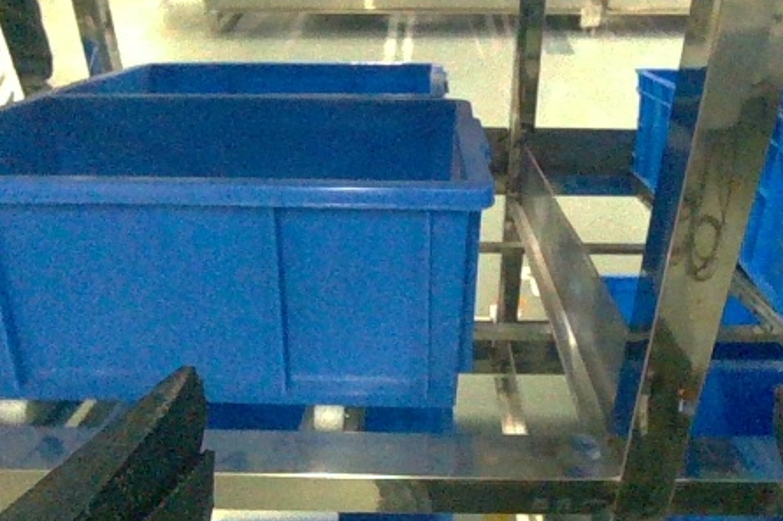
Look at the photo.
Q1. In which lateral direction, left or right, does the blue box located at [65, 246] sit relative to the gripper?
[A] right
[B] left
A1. [B] left

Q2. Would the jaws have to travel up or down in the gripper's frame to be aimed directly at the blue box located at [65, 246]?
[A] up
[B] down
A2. [B] down

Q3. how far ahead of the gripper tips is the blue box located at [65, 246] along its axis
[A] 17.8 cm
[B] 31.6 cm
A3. [B] 31.6 cm

